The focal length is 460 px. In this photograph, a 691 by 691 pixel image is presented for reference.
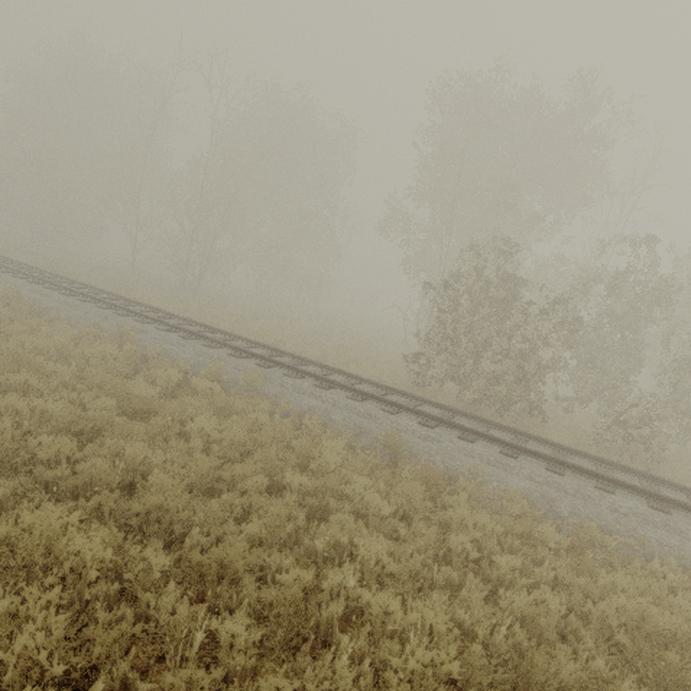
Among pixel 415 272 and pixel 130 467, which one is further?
pixel 415 272

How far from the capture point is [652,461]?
12485 mm

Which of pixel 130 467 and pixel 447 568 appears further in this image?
pixel 130 467

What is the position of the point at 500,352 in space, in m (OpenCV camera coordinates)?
(5.05, 0.25, 14.61)

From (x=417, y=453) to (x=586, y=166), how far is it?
75.4 ft

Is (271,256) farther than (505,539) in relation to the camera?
Yes

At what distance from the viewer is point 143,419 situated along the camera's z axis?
8668mm

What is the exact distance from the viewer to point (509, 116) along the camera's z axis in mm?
26314

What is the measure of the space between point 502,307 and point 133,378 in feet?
37.8

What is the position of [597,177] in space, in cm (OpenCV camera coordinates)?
(1379, -910, 2491)

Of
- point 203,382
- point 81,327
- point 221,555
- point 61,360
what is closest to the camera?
point 221,555

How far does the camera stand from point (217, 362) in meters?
11.8

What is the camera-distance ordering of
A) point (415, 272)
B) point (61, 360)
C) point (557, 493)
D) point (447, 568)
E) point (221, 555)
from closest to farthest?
point (221, 555) → point (447, 568) → point (557, 493) → point (61, 360) → point (415, 272)

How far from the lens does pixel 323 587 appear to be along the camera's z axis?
15.6 feet

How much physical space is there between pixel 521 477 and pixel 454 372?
20.9 feet

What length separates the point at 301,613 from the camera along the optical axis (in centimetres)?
467

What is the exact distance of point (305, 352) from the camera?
18305mm

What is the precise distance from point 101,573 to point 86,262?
34.9m

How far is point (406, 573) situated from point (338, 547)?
1020 millimetres

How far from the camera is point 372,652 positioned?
4.42 metres

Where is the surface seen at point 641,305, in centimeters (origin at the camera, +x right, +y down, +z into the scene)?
(1001, -131, 1504)
